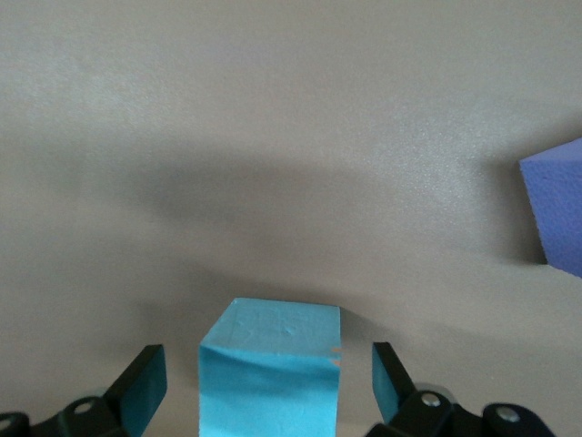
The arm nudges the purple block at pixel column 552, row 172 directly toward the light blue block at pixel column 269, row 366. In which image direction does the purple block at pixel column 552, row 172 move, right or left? Left
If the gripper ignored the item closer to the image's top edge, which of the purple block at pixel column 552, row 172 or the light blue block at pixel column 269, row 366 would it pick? The light blue block
